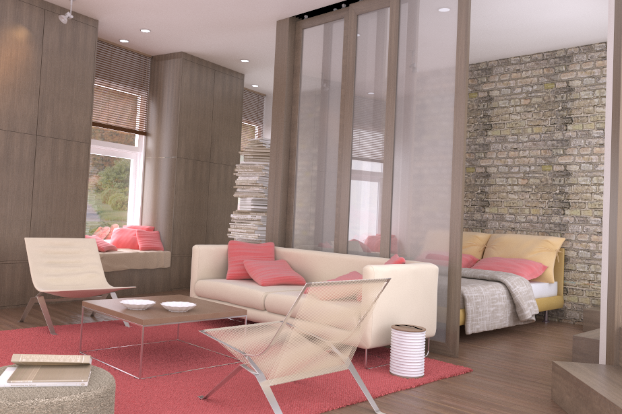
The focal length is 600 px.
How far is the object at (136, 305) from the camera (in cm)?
413.0
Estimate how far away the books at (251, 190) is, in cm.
781.3
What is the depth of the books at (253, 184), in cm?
780.6
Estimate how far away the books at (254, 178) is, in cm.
779.0
